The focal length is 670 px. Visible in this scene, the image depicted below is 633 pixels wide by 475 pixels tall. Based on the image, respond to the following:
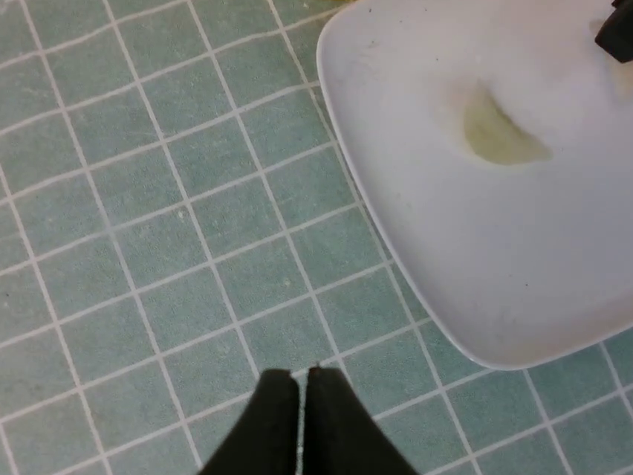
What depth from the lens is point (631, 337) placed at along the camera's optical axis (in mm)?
401

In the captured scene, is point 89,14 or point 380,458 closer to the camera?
point 380,458

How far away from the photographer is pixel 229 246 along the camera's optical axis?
0.392 metres

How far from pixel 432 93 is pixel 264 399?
0.342 m

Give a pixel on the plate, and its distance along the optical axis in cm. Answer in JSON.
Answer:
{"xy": [553, 273], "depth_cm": 40.0}

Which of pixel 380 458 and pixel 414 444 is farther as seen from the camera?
pixel 414 444

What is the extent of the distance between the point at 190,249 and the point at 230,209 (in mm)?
33

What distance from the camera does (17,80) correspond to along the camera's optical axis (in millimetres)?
401

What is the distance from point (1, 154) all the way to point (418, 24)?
26.4cm

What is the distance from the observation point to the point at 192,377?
14.84 inches

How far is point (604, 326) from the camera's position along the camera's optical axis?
392mm

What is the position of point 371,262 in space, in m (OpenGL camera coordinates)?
(0.032, -0.015, -0.397)

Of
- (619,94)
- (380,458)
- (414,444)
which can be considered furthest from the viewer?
(619,94)

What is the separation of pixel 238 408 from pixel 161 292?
0.262ft

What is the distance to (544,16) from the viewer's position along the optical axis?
1.410 feet

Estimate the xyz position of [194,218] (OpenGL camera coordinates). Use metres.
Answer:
(-0.072, 0.011, -0.395)

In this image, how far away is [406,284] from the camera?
1.300 feet

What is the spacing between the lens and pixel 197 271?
15.30 inches
